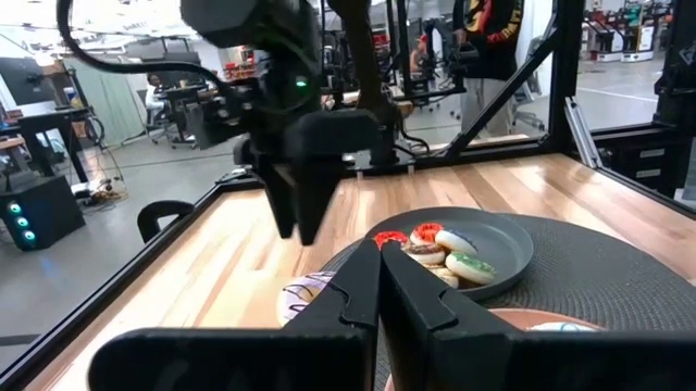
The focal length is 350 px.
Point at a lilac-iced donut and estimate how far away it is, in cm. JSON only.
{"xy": [298, 293], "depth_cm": 35.2}
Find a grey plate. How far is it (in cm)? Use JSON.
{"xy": [501, 239], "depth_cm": 44.2}
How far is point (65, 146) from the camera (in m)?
3.570
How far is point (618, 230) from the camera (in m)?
0.432
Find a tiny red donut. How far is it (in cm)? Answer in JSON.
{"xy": [385, 234], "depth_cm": 47.2}
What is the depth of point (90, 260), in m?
2.531
